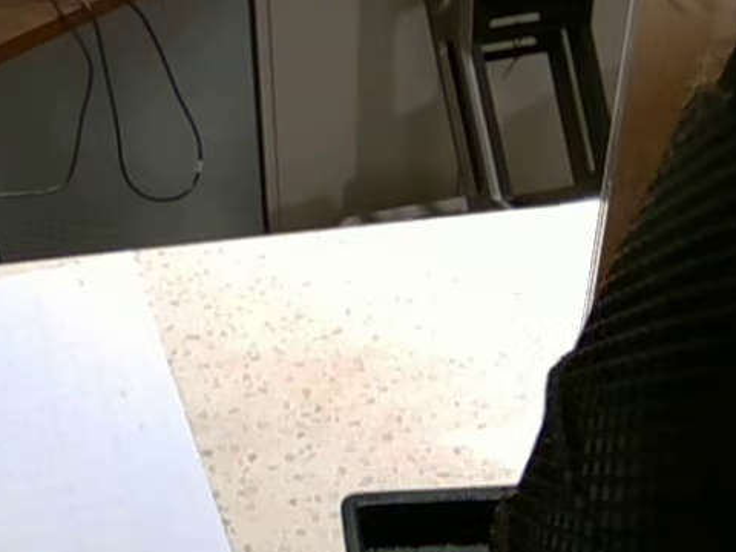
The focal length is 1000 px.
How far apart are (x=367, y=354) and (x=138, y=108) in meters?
1.231

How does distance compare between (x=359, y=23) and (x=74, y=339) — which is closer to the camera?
(x=74, y=339)

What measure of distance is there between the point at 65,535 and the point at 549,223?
24.8cm

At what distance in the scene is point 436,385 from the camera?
0.332m

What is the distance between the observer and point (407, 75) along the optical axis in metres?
1.667

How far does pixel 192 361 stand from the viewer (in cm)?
34.0

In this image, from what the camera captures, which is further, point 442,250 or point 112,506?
point 442,250

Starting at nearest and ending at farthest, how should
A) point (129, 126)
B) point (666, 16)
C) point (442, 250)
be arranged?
1. point (666, 16)
2. point (442, 250)
3. point (129, 126)

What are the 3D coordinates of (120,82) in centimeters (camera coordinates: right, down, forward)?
(-36.3, -28.3, 146.5)

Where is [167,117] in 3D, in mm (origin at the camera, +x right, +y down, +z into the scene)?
(-305, -239, 1524)

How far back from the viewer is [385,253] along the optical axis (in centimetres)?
40.9

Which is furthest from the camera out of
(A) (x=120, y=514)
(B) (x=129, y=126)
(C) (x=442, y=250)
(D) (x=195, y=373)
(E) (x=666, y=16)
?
(B) (x=129, y=126)

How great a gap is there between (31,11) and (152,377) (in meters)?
0.648

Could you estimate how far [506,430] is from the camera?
312mm

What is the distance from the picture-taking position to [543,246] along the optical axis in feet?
1.360

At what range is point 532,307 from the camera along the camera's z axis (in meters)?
0.375

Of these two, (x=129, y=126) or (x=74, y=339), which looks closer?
(x=74, y=339)

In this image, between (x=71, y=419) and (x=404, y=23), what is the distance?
1387 millimetres

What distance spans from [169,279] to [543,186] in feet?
3.507

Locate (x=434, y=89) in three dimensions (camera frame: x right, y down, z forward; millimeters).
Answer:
(100, -295, 1684)

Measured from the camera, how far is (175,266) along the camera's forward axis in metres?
0.396

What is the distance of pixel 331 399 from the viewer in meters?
0.324

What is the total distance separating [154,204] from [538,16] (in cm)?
65.6
